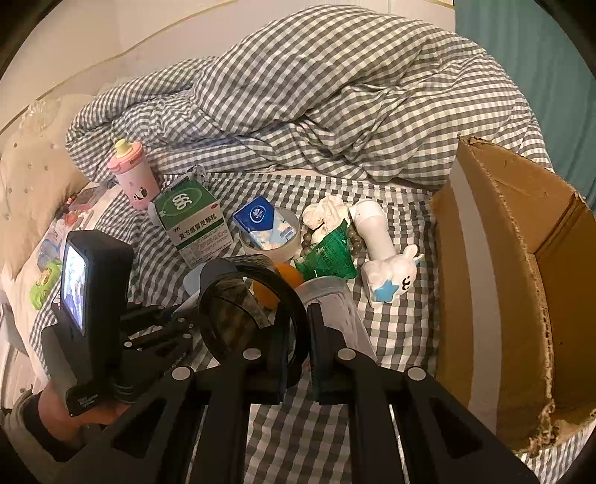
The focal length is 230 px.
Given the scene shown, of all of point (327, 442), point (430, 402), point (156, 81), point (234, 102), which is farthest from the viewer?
point (156, 81)

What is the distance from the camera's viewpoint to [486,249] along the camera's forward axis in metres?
0.12

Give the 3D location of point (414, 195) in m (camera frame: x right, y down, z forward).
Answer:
(0.190, -0.089, 0.334)

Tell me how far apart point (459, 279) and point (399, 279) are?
67 mm

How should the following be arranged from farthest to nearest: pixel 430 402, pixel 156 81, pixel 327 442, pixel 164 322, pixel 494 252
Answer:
pixel 156 81 → pixel 164 322 → pixel 327 442 → pixel 494 252 → pixel 430 402

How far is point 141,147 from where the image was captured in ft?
1.16

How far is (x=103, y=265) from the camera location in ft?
0.28

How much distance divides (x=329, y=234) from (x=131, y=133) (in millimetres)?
582

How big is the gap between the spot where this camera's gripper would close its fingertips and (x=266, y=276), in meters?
0.04

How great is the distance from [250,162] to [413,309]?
383 millimetres

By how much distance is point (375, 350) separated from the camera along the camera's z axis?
20.4cm

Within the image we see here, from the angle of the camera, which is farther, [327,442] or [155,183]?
[155,183]

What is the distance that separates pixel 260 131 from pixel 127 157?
27.2 cm

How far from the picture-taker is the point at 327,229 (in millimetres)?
273

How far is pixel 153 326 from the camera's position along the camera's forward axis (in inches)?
8.65

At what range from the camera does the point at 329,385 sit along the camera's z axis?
6.7 cm

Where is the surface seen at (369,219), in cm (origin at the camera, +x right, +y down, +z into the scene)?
(9.0, -3.8, 27.8)

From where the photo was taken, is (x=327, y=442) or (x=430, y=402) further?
(x=327, y=442)

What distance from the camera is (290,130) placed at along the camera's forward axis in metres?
0.39

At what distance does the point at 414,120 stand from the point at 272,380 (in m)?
0.36

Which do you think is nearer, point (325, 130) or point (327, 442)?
point (327, 442)

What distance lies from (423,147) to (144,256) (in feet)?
1.52

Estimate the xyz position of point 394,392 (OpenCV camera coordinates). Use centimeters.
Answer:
(3.2, 4.8, 6.2)

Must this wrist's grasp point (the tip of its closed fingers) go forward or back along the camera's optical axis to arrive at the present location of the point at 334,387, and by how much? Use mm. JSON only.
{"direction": "back", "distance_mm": 64}

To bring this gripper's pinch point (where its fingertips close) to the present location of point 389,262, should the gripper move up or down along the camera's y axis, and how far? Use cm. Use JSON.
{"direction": "up", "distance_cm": 2.3}

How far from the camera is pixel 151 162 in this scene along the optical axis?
44.6 centimetres

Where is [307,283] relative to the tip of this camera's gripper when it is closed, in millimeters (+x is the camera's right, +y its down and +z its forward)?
(8, -6, 77)
